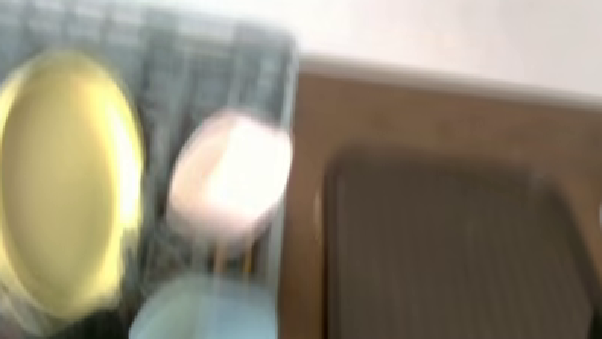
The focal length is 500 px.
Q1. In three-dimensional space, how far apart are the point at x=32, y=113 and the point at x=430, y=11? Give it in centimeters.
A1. 46.4 cm.

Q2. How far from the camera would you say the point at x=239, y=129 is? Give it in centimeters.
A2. 41.0 cm.

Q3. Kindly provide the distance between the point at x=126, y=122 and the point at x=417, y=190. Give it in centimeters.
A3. 31.2 cm.

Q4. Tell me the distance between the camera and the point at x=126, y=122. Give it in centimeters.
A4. 42.9 cm.

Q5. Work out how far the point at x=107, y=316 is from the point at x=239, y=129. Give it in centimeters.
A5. 31.9 cm.

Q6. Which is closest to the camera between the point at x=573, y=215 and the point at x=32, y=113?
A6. The point at x=32, y=113.

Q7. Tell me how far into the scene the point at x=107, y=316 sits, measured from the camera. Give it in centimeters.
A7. 9.6 cm.

